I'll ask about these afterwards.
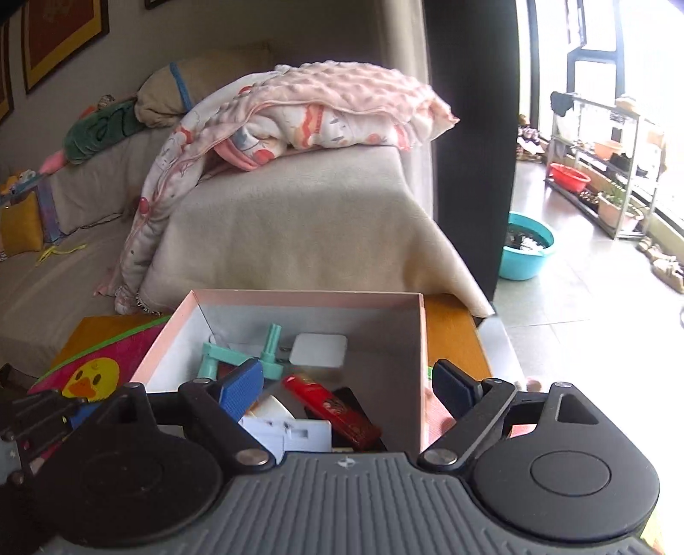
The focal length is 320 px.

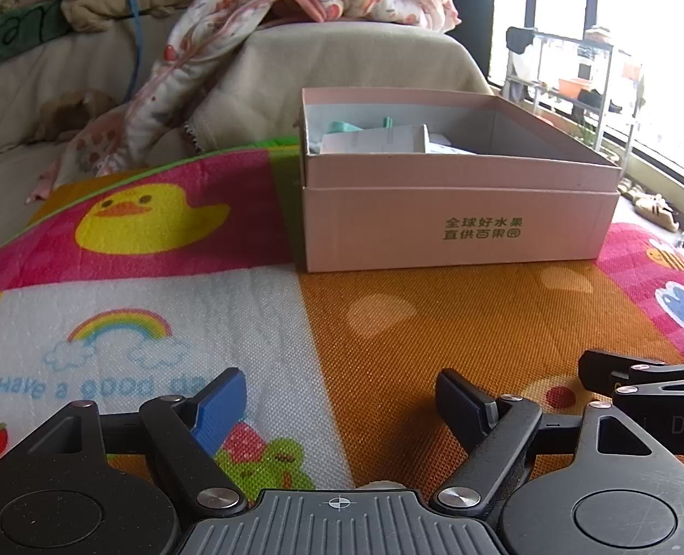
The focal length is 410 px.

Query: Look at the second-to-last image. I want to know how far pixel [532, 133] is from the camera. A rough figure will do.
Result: It's 242 cm away.
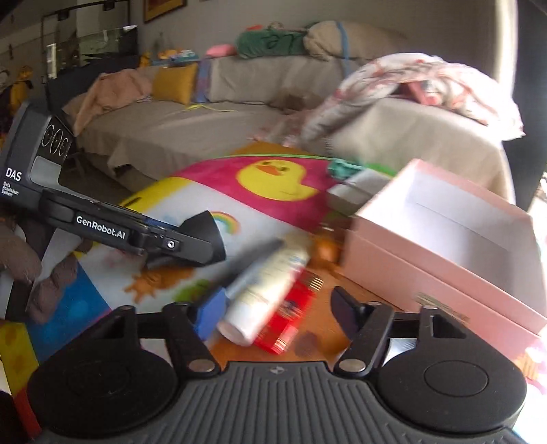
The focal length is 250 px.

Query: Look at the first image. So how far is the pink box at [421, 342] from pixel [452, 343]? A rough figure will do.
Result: It comes to 11 cm.
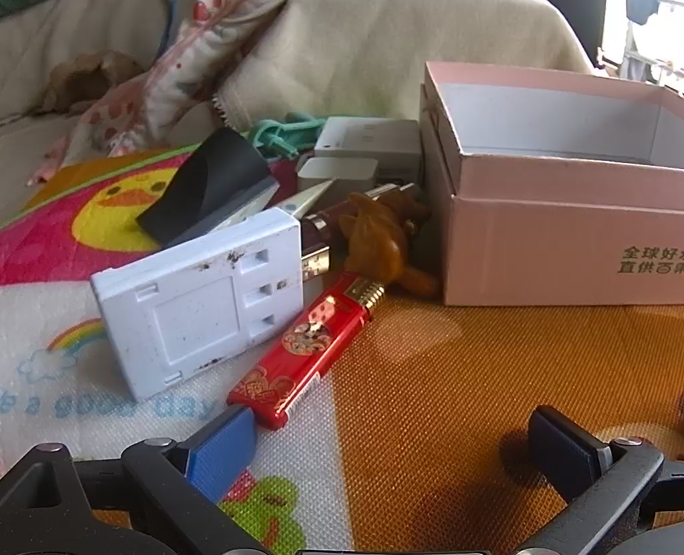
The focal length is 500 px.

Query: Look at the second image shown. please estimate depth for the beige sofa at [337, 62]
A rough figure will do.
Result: The camera is 39 cm from the beige sofa at [337, 62].
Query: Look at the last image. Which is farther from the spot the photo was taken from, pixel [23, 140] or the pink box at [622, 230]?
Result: That would be pixel [23, 140].
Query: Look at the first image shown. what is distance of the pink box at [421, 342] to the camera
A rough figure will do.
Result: 19 cm from the camera.
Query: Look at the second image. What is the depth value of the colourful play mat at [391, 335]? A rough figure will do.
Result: It's 19 cm away.
